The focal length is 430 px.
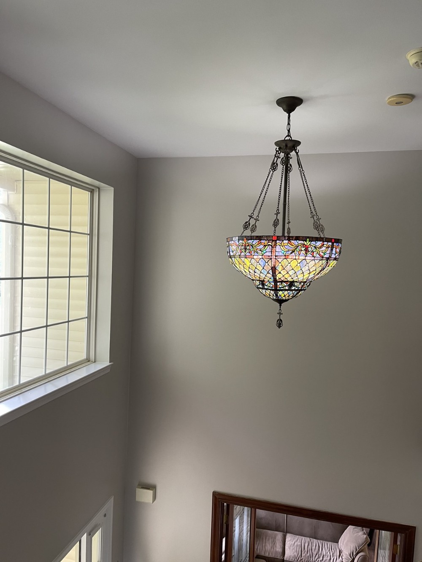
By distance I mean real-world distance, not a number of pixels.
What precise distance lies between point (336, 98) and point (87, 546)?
317 centimetres

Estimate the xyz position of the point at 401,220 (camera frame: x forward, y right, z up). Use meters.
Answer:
(2.97, 1.31, 0.42)

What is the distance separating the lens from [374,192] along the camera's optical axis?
9.89ft

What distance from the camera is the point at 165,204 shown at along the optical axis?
11.0 feet

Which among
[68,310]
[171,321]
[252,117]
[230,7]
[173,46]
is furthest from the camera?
[171,321]

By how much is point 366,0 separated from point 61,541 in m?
3.08

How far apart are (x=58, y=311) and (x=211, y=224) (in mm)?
1273

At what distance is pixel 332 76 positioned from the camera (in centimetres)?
184

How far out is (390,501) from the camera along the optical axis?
304 cm

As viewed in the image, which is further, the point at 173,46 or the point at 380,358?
the point at 380,358

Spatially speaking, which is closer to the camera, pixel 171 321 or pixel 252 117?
pixel 252 117

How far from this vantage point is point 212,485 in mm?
3338

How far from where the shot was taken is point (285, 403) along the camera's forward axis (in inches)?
126

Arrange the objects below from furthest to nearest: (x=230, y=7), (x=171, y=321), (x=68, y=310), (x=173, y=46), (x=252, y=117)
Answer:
(x=171, y=321)
(x=68, y=310)
(x=252, y=117)
(x=173, y=46)
(x=230, y=7)

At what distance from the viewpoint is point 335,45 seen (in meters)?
1.58

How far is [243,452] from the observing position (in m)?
3.28

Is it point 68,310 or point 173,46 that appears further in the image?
point 68,310

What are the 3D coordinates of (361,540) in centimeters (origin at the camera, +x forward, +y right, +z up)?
(475, 166, -286)

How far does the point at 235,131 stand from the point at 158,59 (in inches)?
38.4

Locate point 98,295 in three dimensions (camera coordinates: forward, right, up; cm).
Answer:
(309, -80, -11)

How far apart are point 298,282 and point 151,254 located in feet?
6.15

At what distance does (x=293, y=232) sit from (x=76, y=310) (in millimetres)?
1640

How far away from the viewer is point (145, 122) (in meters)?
2.51
